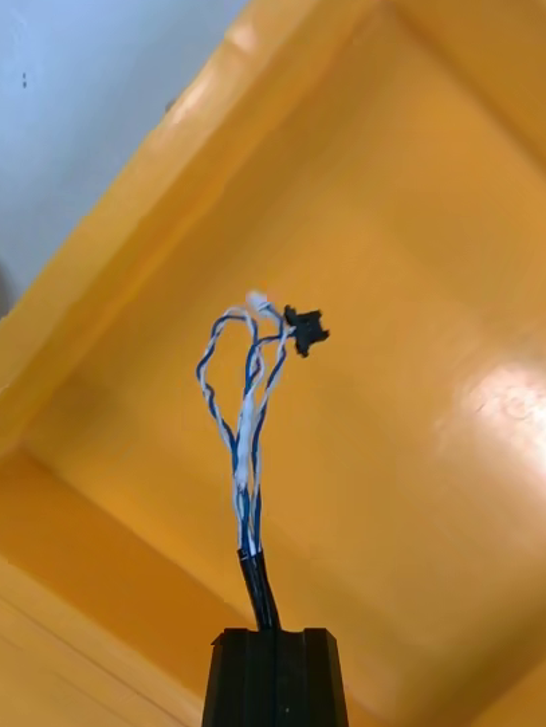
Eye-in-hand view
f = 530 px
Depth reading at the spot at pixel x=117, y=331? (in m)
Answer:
About 0.254 m.
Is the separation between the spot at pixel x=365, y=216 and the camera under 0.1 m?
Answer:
No.
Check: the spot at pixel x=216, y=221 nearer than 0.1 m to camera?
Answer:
No.
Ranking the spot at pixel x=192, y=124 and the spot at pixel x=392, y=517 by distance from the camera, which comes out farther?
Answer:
The spot at pixel x=392, y=517.
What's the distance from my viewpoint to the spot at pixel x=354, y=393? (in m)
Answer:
About 0.262 m.
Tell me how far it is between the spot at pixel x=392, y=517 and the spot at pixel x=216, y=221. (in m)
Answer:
About 0.172 m.
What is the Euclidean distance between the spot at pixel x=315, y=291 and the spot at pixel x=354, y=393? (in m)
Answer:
About 0.054 m.
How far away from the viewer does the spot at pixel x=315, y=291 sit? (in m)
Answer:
About 0.253 m.
